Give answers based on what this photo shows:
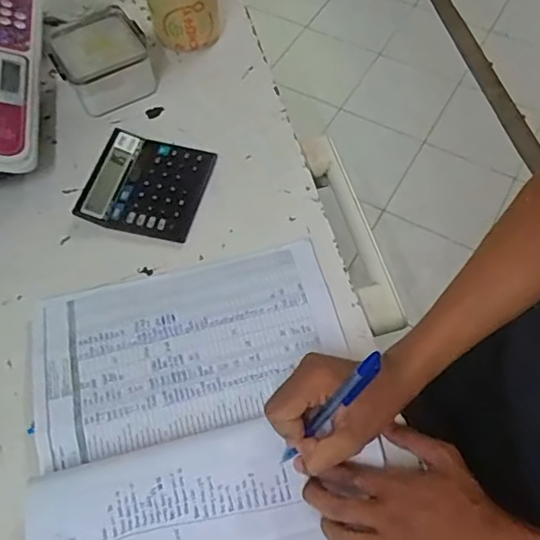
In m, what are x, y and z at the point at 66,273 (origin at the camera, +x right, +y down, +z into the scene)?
(-0.214, 0.003, 0.611)

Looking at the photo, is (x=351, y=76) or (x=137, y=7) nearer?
(x=137, y=7)

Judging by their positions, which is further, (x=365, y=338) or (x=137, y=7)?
(x=137, y=7)

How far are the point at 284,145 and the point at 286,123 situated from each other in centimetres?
3.5

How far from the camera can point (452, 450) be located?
1.590ft

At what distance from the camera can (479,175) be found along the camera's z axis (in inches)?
65.80

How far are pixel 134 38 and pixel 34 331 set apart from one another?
36.8 centimetres

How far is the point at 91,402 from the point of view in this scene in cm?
53.4

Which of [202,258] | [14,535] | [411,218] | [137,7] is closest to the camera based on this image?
[14,535]

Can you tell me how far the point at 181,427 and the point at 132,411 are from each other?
0.155 ft

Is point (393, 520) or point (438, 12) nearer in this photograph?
point (393, 520)

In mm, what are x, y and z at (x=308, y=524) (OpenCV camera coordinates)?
(33, 215, 479)

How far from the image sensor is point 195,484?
19.04 inches

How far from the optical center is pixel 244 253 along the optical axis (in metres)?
0.619

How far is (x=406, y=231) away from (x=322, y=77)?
24.52 inches

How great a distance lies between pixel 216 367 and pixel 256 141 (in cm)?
30.0

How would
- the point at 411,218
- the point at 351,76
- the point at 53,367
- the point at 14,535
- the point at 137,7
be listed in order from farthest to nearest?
the point at 351,76 → the point at 411,218 → the point at 137,7 → the point at 53,367 → the point at 14,535

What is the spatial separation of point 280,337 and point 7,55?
1.559 ft

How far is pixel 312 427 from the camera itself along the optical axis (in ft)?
1.516

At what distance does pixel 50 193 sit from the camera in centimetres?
66.5

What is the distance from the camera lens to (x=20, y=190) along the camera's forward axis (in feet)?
2.187

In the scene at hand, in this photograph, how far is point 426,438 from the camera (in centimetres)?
49.3

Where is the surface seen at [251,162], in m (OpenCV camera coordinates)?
(-0.022, -0.132, 0.687)
